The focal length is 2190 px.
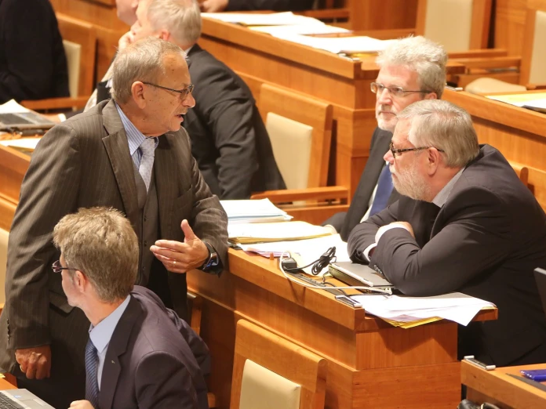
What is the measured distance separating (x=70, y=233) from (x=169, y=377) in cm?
45

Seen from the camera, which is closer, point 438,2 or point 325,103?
point 325,103

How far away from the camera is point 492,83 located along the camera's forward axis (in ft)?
35.5

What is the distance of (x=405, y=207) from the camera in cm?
685

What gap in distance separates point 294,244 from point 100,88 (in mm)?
2743

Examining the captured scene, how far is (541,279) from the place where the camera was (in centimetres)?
465

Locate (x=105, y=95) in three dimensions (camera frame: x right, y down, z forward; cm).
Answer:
(-72, -46, 935)

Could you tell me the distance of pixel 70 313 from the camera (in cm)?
625

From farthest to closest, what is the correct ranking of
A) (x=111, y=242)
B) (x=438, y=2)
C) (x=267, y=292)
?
(x=438, y=2) > (x=267, y=292) > (x=111, y=242)

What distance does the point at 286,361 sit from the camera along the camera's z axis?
6.01 meters

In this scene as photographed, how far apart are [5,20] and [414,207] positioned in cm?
638

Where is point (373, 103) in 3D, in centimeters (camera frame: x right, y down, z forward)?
(43, -43, 930)

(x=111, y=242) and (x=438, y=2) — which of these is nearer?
(x=111, y=242)

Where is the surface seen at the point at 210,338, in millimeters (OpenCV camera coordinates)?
(-200, 432, 7031)

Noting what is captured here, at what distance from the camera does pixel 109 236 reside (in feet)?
17.5

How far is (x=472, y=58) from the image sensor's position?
1203 cm

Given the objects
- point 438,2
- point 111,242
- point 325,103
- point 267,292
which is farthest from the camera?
point 438,2

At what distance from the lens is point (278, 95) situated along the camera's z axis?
32.3 feet

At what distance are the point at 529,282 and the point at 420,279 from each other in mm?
396

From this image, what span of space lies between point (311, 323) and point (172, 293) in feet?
2.09

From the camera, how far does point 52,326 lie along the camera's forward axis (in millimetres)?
6272

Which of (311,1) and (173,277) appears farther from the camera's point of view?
(311,1)

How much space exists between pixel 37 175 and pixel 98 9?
7.40m
